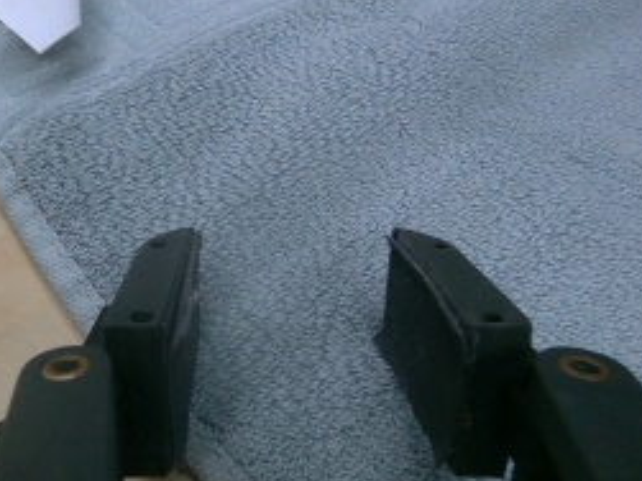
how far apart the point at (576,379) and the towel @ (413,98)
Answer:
11.1 cm
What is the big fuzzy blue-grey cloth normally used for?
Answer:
Drying hands, bodies or dishes
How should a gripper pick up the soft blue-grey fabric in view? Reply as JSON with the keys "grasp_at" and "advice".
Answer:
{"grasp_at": "an edge or corner", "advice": "pinch the fabric firmly between the fingers and lift slowly"}
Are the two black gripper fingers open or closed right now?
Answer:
The gripper fingers are open, with a gap between them.
